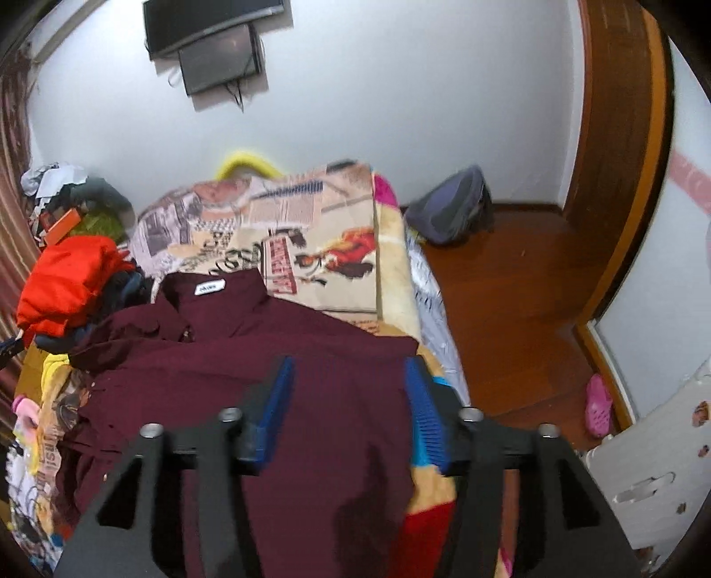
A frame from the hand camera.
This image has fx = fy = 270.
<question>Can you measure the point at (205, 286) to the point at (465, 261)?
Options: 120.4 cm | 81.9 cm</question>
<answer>120.4 cm</answer>
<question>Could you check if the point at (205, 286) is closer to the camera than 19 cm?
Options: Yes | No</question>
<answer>No</answer>
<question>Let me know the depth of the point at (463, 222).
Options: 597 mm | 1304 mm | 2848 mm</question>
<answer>1304 mm</answer>
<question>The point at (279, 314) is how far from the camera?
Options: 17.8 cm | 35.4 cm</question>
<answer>35.4 cm</answer>
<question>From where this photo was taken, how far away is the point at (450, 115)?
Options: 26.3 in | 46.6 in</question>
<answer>46.6 in</answer>
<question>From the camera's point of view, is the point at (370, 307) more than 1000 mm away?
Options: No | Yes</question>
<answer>No</answer>
